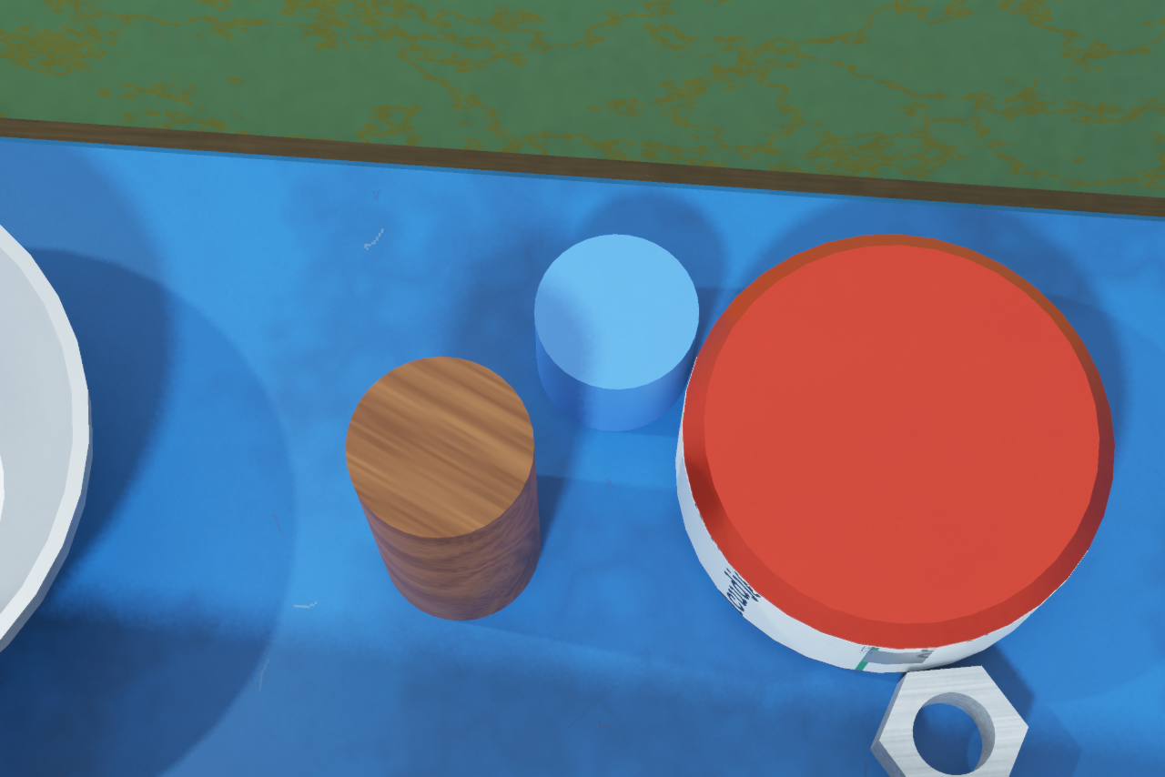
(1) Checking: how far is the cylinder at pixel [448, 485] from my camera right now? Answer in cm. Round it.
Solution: Looks like 36 centimeters.
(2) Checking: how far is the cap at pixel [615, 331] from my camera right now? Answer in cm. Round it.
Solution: Looks like 41 centimeters.
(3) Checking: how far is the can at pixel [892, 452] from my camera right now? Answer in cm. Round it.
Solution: Looks like 40 centimeters.
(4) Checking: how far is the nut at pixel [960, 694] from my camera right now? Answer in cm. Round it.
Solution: Looks like 41 centimeters.
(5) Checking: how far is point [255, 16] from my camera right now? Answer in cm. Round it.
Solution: Looks like 113 centimeters.
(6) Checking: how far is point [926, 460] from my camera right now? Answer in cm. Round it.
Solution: Looks like 40 centimeters.
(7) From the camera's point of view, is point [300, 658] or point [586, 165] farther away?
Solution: Point [586, 165], it's more distant.
